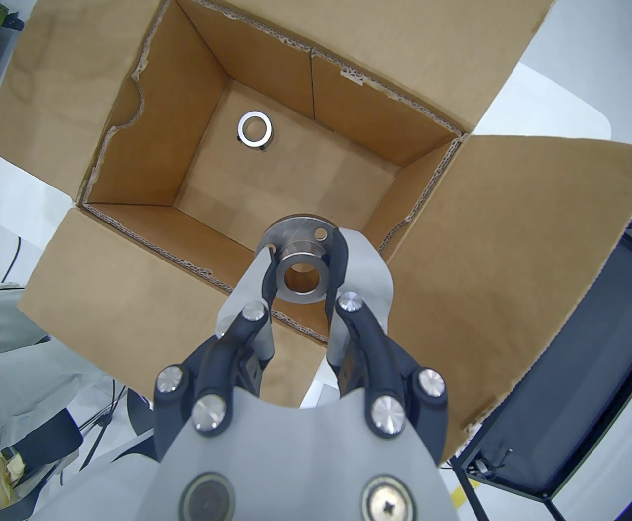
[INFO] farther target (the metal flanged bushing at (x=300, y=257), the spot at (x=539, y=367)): The spot at (x=539, y=367).
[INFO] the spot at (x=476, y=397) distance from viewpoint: 12.9 centimetres.
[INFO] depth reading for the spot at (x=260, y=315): 8.5 centimetres.
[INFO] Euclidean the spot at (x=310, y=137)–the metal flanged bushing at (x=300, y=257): 28.2 centimetres.
